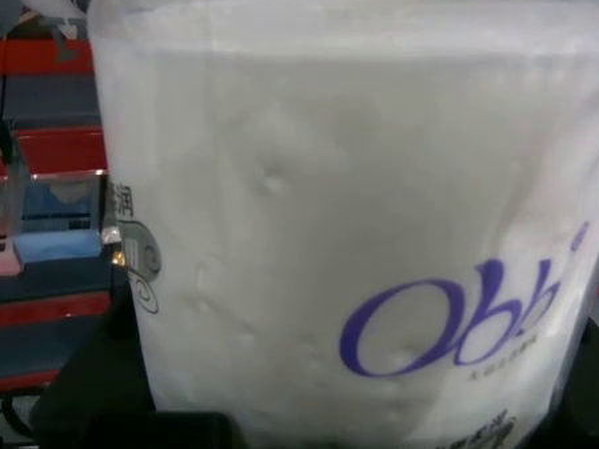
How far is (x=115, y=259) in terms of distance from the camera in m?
0.68

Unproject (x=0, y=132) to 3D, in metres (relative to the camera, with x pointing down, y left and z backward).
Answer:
(-0.065, 0.212, -0.306)

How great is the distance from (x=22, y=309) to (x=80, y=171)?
0.45 meters

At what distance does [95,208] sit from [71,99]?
400 mm

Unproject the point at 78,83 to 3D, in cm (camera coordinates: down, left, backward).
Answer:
(-10.6, 16.7, -32.7)

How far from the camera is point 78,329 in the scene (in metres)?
1.00

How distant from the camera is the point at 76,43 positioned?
306 millimetres

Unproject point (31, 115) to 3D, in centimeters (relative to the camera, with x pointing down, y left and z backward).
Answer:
(-7.8, 19.2, -30.9)

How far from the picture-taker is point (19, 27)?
0.29 metres

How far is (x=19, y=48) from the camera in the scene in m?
0.30

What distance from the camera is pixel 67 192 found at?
0.68 metres

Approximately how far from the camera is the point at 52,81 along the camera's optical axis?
322 mm

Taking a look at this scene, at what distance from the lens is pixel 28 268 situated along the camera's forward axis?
66.1cm

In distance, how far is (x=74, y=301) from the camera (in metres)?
0.68
